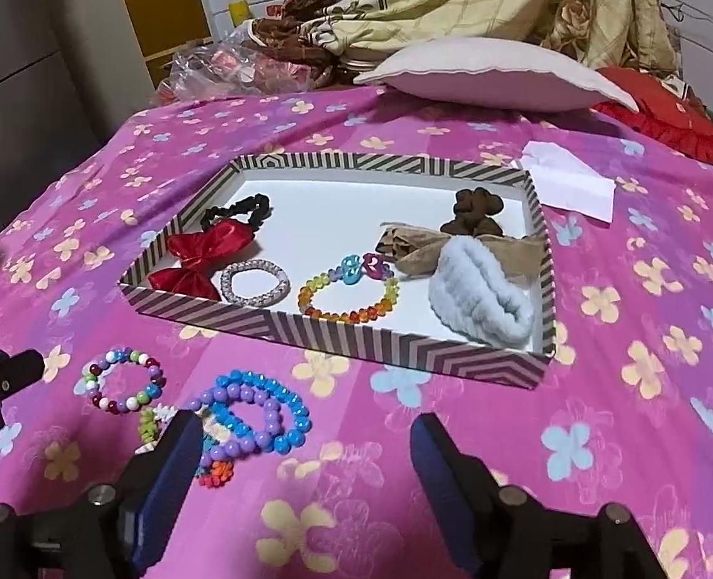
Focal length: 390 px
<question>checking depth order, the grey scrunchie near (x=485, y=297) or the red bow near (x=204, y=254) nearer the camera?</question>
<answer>The grey scrunchie</answer>
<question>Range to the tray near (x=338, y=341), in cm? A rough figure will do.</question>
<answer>24 centimeters</answer>
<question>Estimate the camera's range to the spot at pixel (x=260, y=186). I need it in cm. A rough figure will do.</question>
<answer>44 centimeters</answer>
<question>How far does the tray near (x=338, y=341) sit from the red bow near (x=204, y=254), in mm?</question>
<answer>161 millimeters</answer>
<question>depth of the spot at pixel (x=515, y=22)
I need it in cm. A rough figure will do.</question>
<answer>67 centimeters</answer>
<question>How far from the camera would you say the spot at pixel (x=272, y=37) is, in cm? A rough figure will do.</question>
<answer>85 centimeters</answer>
